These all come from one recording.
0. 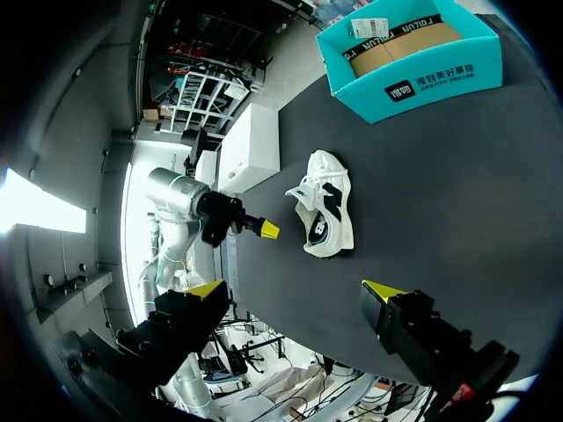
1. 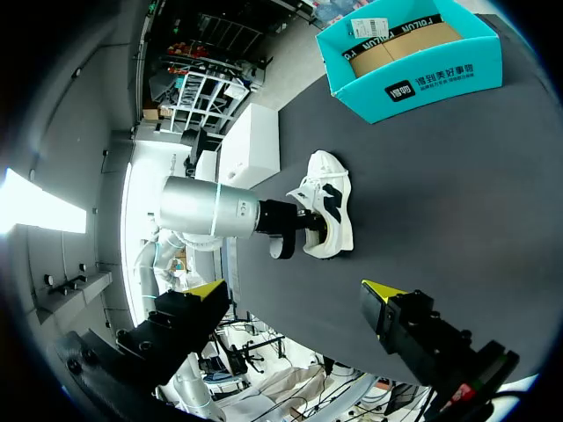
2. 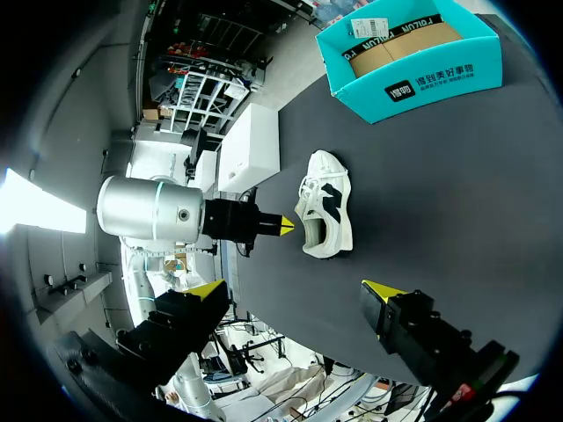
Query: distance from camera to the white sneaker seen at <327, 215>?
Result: 41.7 centimeters
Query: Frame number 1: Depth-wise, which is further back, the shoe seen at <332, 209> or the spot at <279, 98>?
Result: the spot at <279, 98>
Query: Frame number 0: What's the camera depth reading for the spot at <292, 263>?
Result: 63.3 centimeters
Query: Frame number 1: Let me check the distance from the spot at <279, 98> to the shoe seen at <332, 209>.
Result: 248.3 centimeters
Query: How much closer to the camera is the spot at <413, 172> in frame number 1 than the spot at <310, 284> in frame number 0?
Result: 22.9 centimeters
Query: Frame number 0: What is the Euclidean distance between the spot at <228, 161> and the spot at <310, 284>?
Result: 70.5 centimeters
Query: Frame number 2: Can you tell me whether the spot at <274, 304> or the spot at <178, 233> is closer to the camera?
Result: the spot at <178, 233>
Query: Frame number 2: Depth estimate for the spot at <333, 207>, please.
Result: 43.7 centimeters
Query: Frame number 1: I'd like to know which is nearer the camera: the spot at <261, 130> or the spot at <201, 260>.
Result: the spot at <261, 130>
